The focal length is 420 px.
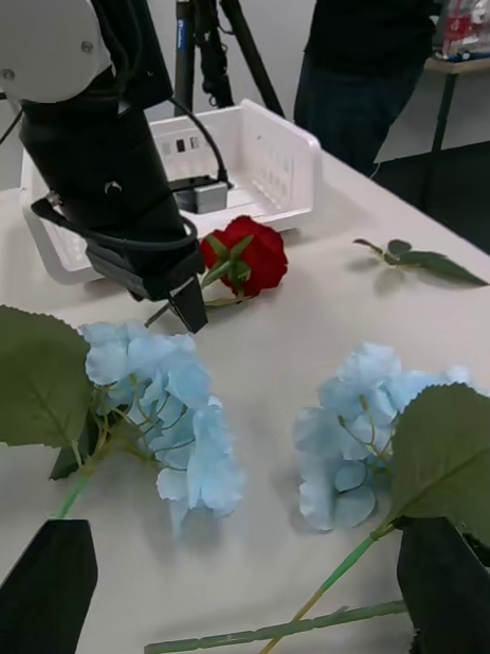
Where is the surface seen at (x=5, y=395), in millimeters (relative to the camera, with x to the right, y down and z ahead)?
(-153, 44, 261)

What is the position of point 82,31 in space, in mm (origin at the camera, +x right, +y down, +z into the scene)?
(-84, -153, 210)

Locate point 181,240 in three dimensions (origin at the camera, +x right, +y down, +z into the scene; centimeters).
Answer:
(-4.9, -6.7, 32.2)

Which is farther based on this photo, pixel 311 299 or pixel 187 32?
pixel 187 32

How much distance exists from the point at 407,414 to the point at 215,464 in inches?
4.85

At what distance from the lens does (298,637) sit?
239mm

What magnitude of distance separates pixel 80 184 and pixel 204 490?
21.8 cm

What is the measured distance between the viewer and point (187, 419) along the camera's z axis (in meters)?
0.282

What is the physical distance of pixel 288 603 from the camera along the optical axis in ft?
0.827

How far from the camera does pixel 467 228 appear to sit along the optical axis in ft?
6.574

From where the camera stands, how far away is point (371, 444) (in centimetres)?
26.7

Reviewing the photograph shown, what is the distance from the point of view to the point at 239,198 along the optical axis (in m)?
0.671

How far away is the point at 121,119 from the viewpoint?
0.263 m

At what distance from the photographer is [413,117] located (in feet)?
7.370

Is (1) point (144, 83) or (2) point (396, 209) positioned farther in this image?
(2) point (396, 209)

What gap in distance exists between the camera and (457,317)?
0.435 metres

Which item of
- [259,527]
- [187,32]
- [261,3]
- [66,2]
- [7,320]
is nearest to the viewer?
[66,2]

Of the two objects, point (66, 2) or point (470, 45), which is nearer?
point (66, 2)

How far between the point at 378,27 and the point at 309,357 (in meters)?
0.978

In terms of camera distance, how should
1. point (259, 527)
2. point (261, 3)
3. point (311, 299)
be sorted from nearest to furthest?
point (259, 527), point (311, 299), point (261, 3)

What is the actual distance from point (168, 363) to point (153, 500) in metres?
0.106

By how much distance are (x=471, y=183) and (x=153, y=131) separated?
224.6 centimetres

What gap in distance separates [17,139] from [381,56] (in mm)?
1579
